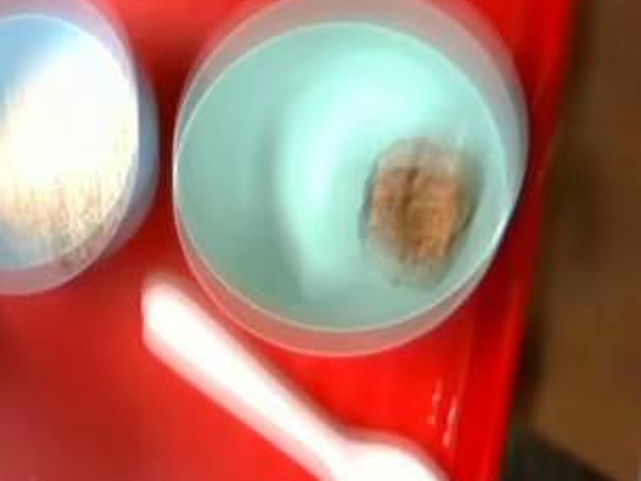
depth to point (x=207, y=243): 26.7 cm.
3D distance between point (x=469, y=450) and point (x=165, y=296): 14.2 cm.
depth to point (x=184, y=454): 30.7 cm.
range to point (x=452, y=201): 25.9 cm.
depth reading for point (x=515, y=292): 26.9 cm.
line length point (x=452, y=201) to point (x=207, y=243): 9.3 cm.
